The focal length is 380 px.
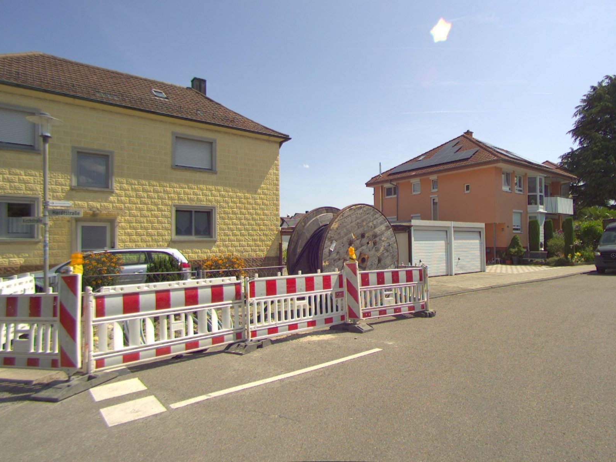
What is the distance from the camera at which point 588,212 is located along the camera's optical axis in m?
27.3

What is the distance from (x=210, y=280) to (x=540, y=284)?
11371 mm

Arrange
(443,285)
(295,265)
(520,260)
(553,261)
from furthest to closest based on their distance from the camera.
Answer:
(520,260), (553,261), (443,285), (295,265)

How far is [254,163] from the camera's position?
1821 cm

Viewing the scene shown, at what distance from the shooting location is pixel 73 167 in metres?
14.1

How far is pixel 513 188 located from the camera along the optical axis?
27208mm

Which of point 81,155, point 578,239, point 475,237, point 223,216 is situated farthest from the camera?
point 578,239

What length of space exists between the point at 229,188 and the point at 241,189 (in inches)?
23.7

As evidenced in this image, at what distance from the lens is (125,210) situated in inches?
589

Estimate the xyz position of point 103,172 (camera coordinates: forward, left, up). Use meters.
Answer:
(14.69, 7.58, 2.10)

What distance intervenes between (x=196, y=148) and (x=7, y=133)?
623 centimetres

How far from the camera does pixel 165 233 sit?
1581 cm

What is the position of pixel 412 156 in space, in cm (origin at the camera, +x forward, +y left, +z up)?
(3449, -972, 662)

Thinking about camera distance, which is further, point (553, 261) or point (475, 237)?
point (553, 261)

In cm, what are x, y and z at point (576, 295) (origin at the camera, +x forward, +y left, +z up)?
(994, -739, -171)

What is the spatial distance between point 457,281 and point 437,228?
385 centimetres

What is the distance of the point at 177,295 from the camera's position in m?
5.60

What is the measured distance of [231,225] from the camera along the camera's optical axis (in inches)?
686

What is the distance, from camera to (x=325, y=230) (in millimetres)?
7943

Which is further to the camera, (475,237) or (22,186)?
(475,237)

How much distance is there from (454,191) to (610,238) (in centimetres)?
1051

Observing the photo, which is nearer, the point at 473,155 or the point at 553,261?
the point at 553,261

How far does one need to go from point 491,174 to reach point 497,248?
5.15 metres
